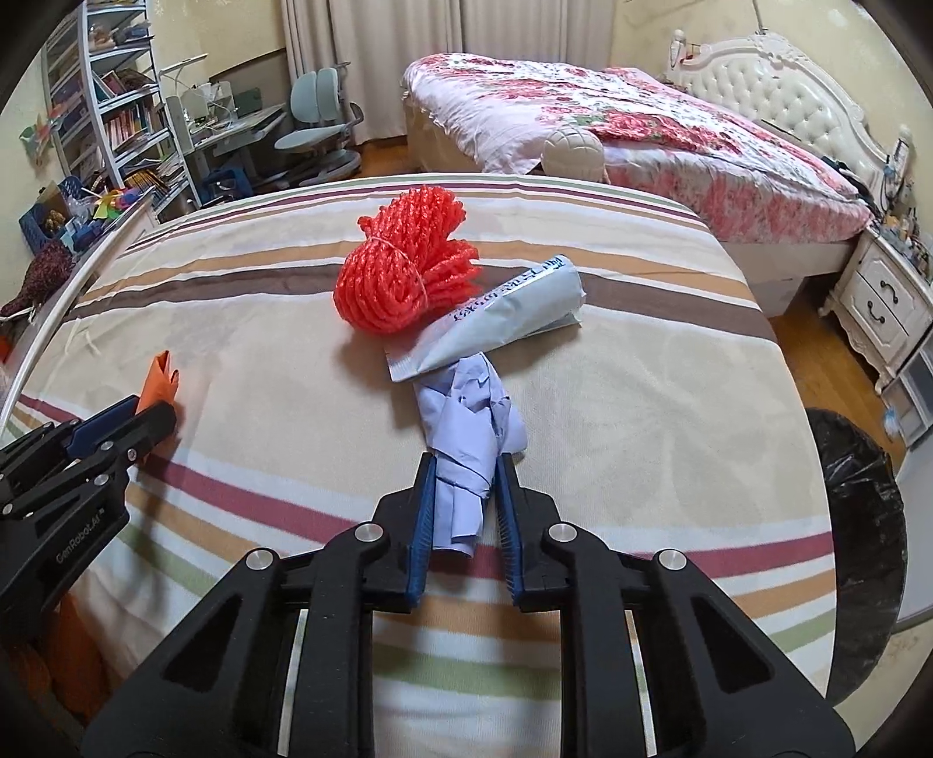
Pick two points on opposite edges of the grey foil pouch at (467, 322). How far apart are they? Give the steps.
Physical size: about 9.0 cm
Edges: (386, 350), (581, 284)
Apparent size = sqrt((581 - 386)^2 + (350 - 284)^2) = 206 px
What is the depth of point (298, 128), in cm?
182.8
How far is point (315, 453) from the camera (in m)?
0.135
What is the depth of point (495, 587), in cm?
10.2
